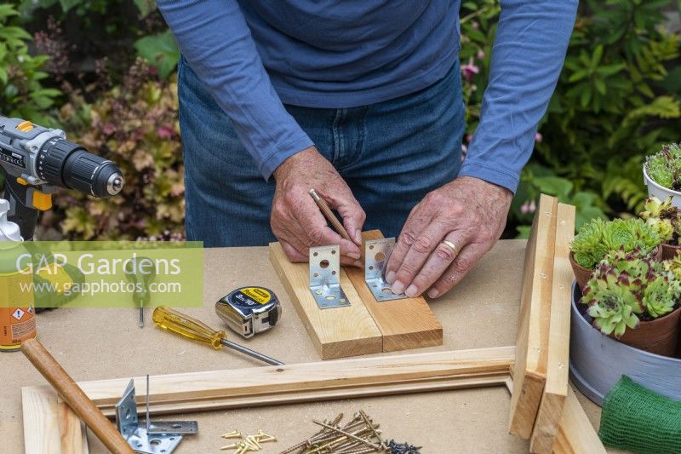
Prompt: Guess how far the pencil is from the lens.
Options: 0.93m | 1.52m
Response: 1.52m

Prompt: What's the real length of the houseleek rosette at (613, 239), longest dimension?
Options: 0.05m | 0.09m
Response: 0.09m

